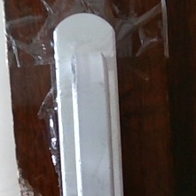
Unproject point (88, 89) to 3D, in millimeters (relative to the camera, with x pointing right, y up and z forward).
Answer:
(-4, 3, 143)

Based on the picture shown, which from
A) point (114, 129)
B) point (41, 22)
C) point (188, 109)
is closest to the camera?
point (114, 129)

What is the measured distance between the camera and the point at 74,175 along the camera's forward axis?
0.151 metres

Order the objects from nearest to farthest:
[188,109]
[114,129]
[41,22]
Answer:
[114,129]
[41,22]
[188,109]

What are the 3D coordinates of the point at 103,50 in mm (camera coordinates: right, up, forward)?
(2, 20, 150)

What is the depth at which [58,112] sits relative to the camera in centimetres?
15.8

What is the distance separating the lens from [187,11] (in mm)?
286

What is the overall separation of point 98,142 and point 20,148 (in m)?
0.053

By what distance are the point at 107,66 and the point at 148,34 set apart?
0.040 metres

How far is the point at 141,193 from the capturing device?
17.6 centimetres

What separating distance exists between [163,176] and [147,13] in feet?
0.277

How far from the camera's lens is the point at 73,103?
14.5 cm

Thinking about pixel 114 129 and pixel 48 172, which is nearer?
pixel 114 129

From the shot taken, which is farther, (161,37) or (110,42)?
(161,37)

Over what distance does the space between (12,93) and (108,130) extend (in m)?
0.060

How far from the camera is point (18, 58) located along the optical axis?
0.578 feet

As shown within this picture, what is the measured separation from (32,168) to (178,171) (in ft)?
0.477

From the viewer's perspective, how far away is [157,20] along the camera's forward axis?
0.177 m

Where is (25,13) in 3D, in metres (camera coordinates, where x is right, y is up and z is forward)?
(-0.035, 0.041, 0.176)

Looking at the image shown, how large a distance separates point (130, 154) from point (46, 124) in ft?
0.150

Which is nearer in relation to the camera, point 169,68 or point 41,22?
point 41,22

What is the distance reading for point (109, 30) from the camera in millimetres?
151

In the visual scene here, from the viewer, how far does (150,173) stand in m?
0.177
